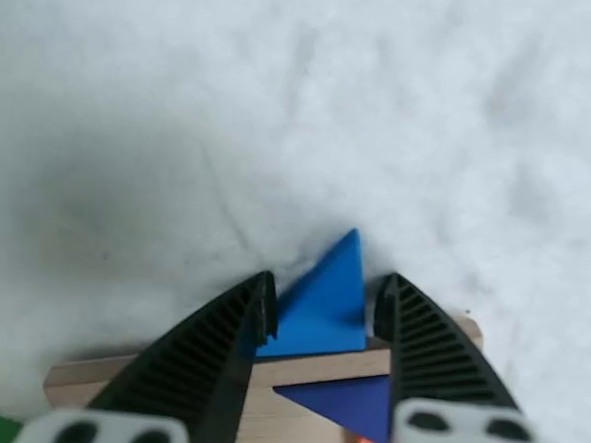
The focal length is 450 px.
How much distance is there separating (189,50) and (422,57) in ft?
0.149

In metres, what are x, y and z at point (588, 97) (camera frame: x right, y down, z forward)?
(0.061, -0.026, 0.093)

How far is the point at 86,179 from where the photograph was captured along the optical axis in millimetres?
101

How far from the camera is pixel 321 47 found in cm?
8.7

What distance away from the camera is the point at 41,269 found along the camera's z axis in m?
0.114

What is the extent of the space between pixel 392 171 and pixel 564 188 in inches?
1.60

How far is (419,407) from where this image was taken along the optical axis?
0.076 meters

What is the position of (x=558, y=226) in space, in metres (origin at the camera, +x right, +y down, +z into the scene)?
(0.064, 0.001, 0.109)

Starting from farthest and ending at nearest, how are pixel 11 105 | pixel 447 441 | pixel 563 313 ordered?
pixel 563 313
pixel 11 105
pixel 447 441

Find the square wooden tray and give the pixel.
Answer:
(96,380)

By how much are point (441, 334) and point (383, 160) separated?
0.130 ft

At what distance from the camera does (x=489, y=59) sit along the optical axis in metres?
0.088

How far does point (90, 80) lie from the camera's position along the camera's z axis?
0.295ft

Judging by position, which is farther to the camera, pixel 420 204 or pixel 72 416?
pixel 420 204

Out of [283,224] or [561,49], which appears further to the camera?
[283,224]

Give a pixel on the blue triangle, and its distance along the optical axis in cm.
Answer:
(325,307), 11.5 cm

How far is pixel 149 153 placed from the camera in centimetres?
9.8

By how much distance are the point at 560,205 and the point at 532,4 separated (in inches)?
1.86

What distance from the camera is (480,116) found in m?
0.094
